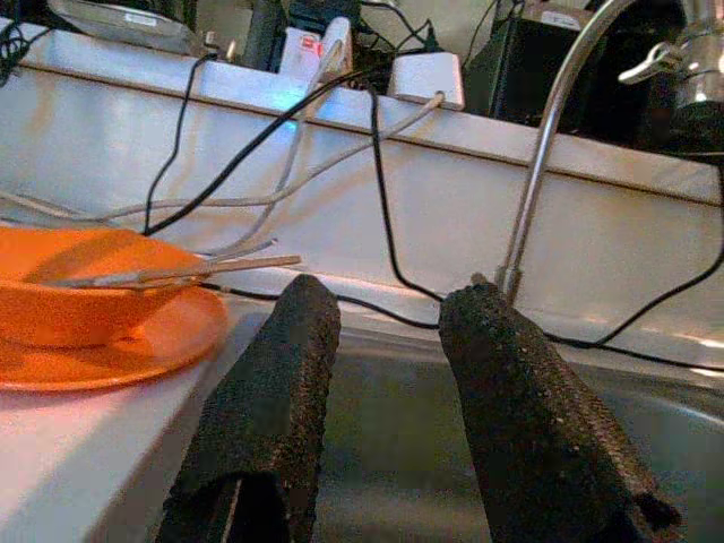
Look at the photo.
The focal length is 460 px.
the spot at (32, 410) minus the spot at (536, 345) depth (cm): 16.4
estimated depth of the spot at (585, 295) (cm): 54.1
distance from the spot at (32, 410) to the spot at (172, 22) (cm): 34.4
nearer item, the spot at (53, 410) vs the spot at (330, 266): spot at (53, 410)
